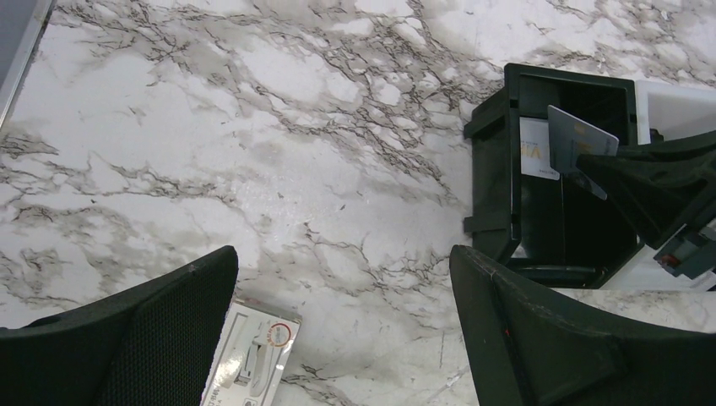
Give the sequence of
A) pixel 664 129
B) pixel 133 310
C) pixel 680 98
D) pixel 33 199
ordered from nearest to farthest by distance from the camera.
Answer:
pixel 133 310
pixel 33 199
pixel 680 98
pixel 664 129

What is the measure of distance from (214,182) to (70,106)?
0.129 metres

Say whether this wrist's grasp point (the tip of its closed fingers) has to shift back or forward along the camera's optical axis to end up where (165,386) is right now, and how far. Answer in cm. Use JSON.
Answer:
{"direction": "back", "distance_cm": 5.6}

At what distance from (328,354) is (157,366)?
0.788 feet

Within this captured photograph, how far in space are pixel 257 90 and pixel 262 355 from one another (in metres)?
0.221

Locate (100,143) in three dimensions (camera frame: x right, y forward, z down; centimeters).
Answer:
(-21.3, 29.6, -5.3)

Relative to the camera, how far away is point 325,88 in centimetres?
33.8

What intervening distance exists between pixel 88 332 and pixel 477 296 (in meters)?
0.101

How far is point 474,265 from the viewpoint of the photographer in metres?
0.121

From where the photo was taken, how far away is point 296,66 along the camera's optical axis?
0.335m

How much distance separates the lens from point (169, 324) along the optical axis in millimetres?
94

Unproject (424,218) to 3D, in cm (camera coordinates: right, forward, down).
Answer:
(5.8, 34.1, 1.0)

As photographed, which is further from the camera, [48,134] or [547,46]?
[547,46]

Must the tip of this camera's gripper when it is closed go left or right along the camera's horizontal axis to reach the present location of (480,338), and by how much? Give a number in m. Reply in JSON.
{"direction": "right", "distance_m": 0.045}

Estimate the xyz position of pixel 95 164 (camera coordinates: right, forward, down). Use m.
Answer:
(-0.216, 0.294, -0.035)

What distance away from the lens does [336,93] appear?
33.9 cm

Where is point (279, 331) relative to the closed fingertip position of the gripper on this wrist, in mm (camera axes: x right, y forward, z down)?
(-54, 125, 74)

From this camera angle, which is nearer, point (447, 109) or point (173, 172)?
point (173, 172)

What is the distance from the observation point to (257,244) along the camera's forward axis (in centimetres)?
31.1

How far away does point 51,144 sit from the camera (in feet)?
0.950

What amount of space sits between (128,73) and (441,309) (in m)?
0.341

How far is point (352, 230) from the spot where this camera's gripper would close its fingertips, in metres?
0.178

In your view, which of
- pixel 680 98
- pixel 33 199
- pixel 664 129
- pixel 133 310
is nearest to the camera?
pixel 133 310

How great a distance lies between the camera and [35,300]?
0.276 meters

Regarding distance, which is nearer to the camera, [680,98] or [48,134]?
[48,134]

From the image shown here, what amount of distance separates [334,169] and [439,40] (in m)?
0.172

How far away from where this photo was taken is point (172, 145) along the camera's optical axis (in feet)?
1.007
